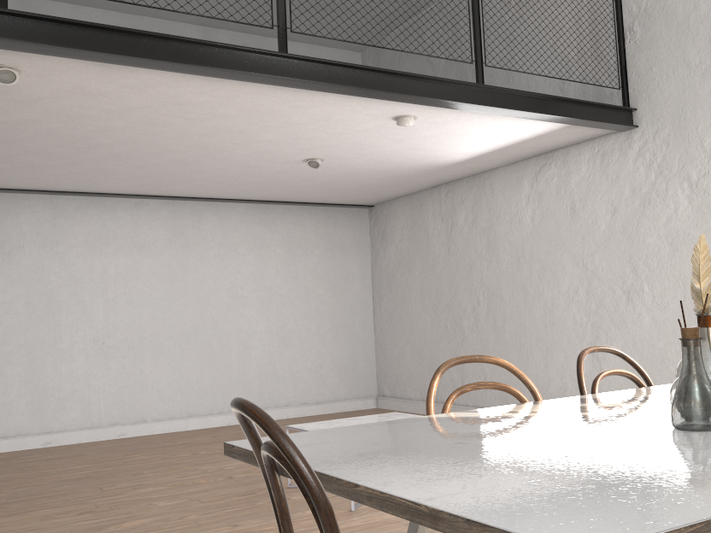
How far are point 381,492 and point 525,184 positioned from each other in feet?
20.0

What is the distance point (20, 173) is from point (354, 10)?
385 centimetres

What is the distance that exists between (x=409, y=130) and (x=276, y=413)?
414 cm

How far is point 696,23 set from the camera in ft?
17.6

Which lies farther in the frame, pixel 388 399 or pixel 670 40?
pixel 388 399

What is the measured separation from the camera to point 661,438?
4.82ft

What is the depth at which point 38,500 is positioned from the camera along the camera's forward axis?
4.98m

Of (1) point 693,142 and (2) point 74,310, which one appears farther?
(2) point 74,310

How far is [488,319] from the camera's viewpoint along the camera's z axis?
24.3 feet

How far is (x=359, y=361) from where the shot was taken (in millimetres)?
9162

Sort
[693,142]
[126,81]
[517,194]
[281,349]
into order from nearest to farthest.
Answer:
[126,81], [693,142], [517,194], [281,349]

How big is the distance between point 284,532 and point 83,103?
392 cm

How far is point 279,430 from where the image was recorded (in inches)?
45.9

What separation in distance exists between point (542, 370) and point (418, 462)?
18.5 feet

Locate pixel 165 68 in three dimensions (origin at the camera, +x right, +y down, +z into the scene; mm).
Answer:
(-1020, -1063, 4103)

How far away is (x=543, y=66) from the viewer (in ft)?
22.1

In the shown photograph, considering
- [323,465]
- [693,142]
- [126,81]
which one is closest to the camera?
[323,465]

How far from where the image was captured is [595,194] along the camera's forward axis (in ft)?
20.4

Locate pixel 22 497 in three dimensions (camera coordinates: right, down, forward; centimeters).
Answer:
(-219, 152, 509)

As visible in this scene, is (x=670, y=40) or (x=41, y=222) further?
(x=41, y=222)

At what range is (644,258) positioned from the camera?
578 cm

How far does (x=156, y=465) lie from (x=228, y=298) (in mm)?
2676

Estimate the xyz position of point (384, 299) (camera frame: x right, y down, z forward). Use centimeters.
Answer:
(36, 39, 909)
